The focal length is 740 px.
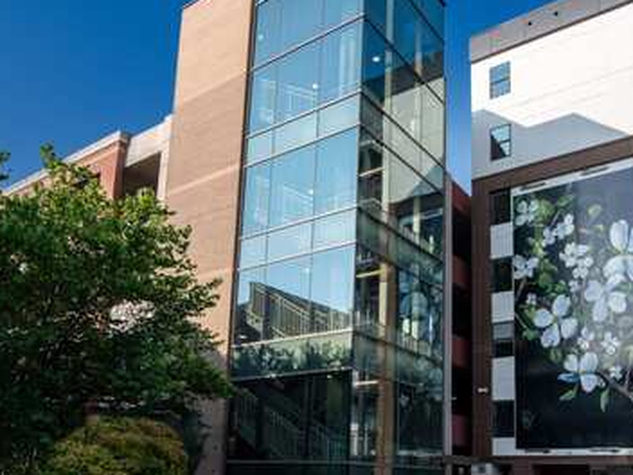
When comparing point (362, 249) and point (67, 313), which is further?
point (362, 249)

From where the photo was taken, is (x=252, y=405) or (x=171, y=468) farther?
(x=252, y=405)

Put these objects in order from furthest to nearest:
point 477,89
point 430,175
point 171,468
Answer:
point 477,89
point 430,175
point 171,468

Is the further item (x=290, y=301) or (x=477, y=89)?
(x=477, y=89)

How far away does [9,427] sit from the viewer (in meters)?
16.2

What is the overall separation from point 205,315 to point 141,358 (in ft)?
25.6

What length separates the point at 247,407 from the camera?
23.4 meters

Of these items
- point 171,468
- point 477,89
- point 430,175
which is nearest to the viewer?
point 171,468

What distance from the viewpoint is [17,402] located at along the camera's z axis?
52.6 feet

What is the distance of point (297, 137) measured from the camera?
985 inches

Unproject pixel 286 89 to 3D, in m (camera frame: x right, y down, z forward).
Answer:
(-1.00, -5.12, 25.98)

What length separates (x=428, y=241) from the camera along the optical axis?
26151 millimetres

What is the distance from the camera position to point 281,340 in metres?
23.0

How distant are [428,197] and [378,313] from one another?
19.0 feet

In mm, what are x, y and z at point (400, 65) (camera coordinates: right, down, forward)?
(2910, -5935, 25732)

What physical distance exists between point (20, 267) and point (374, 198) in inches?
418

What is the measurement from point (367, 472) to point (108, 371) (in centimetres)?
787

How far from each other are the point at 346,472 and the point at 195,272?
31.6ft

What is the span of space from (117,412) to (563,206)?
19.3 m

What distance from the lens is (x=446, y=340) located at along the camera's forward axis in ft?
92.3

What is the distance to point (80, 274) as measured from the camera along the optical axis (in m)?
16.9

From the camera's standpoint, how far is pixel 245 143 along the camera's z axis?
87.5 ft

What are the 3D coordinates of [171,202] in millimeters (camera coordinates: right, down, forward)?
(-5507, -1334, 28980)
